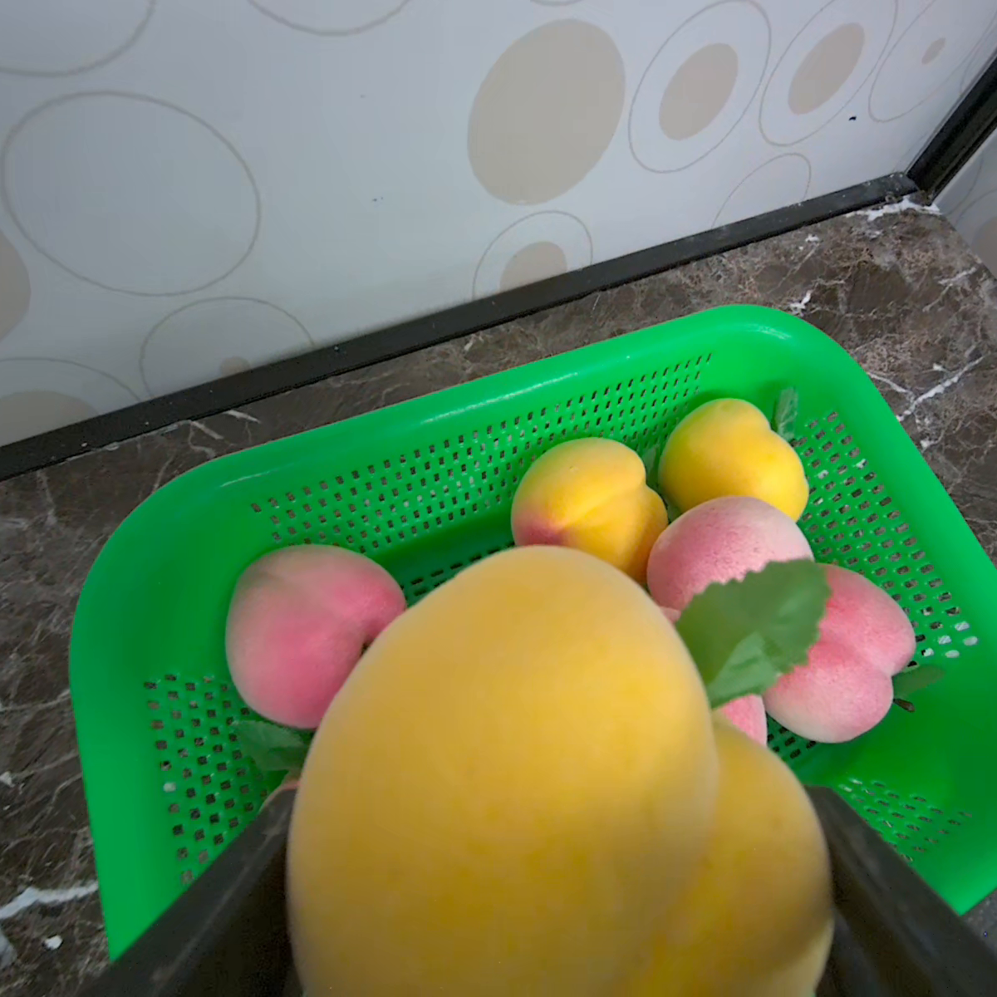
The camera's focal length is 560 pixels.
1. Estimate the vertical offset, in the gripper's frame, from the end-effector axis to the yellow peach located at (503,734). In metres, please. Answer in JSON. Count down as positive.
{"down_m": -0.035}
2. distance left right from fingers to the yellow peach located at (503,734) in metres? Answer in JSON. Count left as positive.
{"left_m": 0.006}
